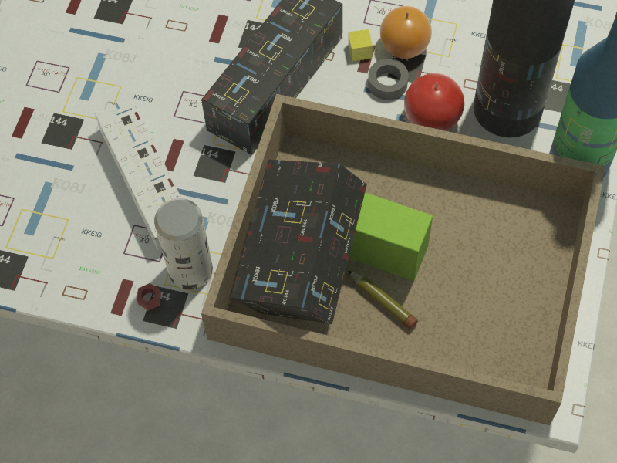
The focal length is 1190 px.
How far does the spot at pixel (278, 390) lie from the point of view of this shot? around 2.13 metres
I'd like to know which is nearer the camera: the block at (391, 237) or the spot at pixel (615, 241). the block at (391, 237)
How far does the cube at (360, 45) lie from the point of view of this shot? around 1.53 metres
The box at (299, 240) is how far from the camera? around 1.30 metres
